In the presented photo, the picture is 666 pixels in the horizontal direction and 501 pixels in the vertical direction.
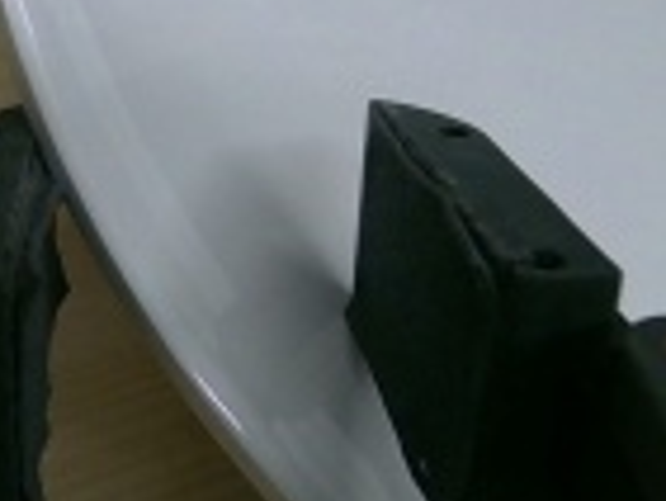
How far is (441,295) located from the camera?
8.4 centimetres

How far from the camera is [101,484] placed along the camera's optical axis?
0.151 metres

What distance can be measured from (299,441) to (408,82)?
0.209 feet

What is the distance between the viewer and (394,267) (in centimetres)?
9.3

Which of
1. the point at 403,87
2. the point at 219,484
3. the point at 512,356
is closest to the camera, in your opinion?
the point at 512,356

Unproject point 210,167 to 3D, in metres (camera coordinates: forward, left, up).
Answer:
(0.102, 0.012, 0.008)

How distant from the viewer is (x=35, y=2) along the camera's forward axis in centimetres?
8.9

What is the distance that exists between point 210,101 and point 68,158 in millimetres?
23

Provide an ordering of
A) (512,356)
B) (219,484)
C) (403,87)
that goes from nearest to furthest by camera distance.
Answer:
(512,356)
(403,87)
(219,484)

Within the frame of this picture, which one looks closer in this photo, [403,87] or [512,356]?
[512,356]

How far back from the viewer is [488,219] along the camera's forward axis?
0.266 feet

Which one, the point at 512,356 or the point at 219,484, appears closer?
the point at 512,356

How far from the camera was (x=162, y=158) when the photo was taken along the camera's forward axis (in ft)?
0.319

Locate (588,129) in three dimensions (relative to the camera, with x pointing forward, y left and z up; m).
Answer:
(0.160, -0.037, 0.018)

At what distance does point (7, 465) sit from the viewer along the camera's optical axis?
74 millimetres

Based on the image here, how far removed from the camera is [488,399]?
79mm

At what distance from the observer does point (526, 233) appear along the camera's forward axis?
80 mm

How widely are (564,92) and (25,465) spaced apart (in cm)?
11.0

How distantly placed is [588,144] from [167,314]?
8.9 cm

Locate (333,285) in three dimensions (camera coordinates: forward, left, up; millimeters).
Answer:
(105, 0, -3)
